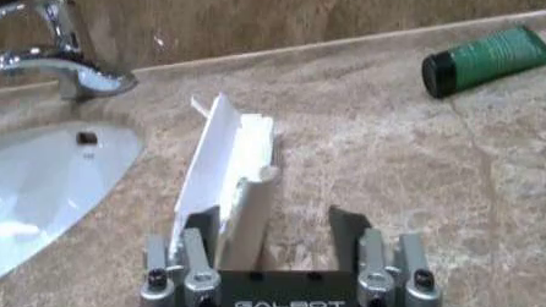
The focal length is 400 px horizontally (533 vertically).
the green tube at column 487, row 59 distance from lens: 31 cm.
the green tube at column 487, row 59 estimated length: 10 cm.
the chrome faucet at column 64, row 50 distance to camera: 56 cm.
